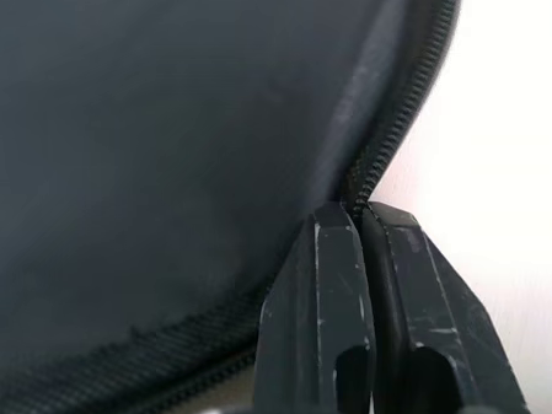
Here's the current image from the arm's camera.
camera-to-spot at (349, 226) distance:
8 cm
the spot at (449, 376) distance from the spot at (406, 306):
1 cm
depth of the spot at (371, 338):
6 cm
depth of the spot at (368, 340):
6 cm
range to the spot at (289, 300):
7 cm
